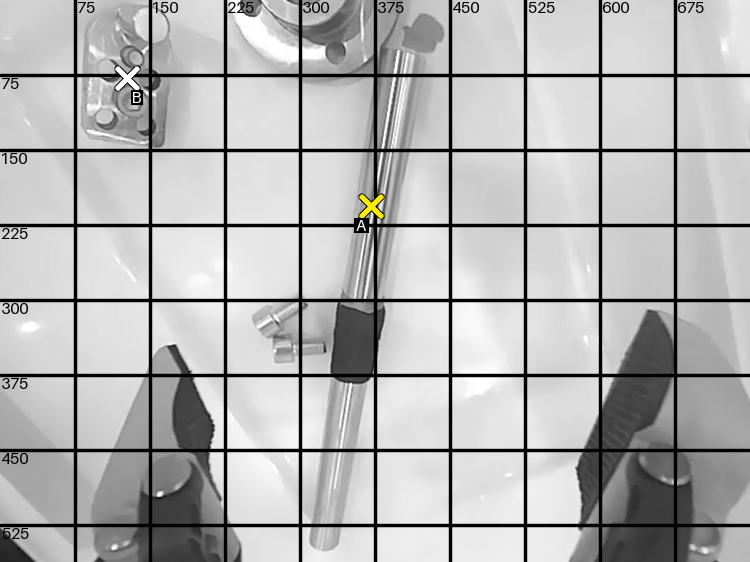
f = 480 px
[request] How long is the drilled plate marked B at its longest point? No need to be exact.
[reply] 5 cm
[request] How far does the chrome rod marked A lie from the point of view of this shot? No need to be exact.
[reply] 18 cm
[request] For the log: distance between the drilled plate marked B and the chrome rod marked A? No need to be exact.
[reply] 10 cm
